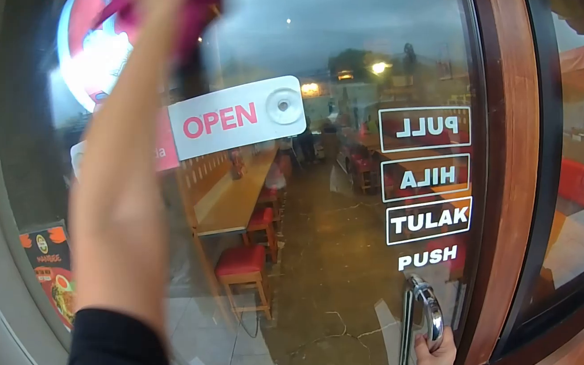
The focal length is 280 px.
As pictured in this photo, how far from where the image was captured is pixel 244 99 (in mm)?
307

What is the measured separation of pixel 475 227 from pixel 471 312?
0.164m

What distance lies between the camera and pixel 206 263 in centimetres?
162.2

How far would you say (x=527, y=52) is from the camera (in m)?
0.233

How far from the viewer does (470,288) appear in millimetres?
374

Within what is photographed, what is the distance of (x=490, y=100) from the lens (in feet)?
0.918

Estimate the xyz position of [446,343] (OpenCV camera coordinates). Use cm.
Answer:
(22.1, 23.5, 30.4)

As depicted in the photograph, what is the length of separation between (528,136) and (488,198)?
0.354 ft

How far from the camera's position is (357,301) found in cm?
186.1

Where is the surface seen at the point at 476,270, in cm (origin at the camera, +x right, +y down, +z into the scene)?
(29.7, 14.0, 35.7)

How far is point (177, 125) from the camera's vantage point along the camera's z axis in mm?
312

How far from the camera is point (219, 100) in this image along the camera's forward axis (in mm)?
307

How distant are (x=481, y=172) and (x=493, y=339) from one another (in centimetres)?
35.0

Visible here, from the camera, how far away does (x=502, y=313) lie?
1.145 feet

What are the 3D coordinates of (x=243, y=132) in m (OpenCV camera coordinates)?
(-0.058, -0.059, 0.316)
